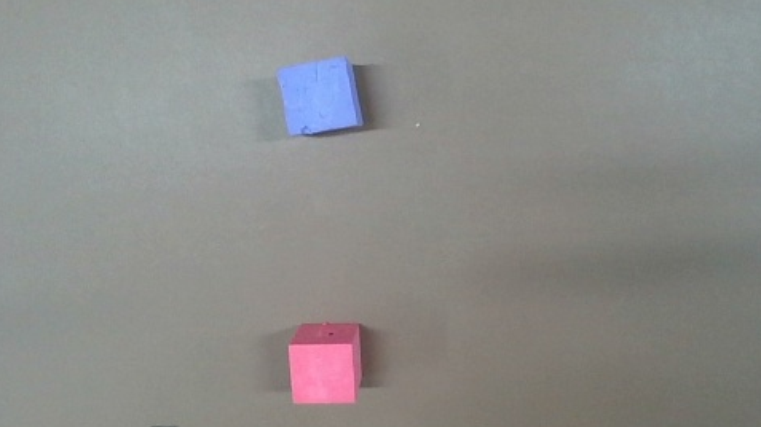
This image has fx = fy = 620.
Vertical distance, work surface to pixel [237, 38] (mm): 0
